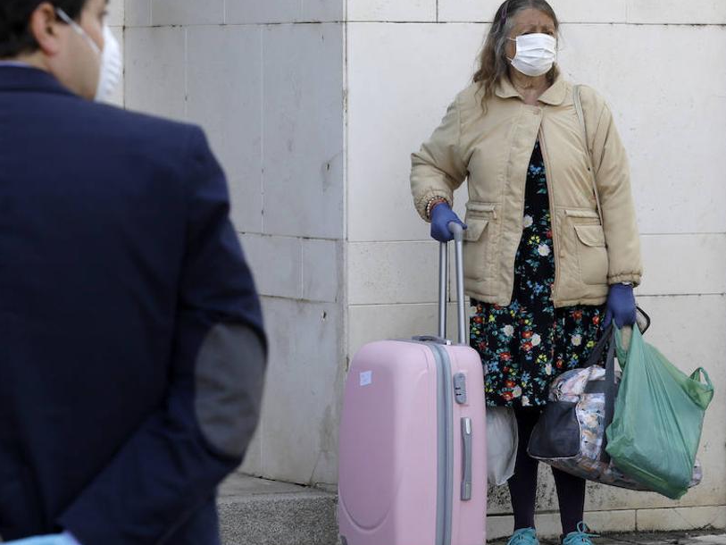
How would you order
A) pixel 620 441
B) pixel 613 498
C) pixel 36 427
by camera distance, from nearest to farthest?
pixel 36 427
pixel 620 441
pixel 613 498

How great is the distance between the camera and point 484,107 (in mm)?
13447

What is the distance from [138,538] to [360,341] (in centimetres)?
933

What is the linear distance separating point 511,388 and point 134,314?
838 cm

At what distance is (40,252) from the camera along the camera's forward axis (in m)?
4.90

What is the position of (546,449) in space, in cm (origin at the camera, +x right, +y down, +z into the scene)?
(60, 59, 1306)

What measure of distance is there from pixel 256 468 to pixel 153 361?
1055 centimetres

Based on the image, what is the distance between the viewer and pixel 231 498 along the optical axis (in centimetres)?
1437

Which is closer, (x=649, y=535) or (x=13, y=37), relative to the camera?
(x=13, y=37)

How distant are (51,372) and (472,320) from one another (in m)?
8.83

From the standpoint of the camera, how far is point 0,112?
196 inches

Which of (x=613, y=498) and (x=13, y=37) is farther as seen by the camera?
(x=613, y=498)

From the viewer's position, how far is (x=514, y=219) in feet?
43.3

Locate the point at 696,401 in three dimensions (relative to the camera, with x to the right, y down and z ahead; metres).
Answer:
(1.11, 0.43, 13.12)

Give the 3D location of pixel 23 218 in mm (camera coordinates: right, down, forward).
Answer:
(-421, -67, 4893)

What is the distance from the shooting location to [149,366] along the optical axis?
4.99m

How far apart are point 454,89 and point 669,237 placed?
45.2 inches

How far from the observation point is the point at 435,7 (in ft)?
47.3

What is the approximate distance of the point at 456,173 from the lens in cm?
1373

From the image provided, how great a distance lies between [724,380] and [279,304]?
1.75m

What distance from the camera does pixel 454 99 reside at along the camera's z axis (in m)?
13.9

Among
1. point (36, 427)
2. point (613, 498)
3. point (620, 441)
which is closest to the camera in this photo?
point (36, 427)

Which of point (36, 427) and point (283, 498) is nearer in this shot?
point (36, 427)
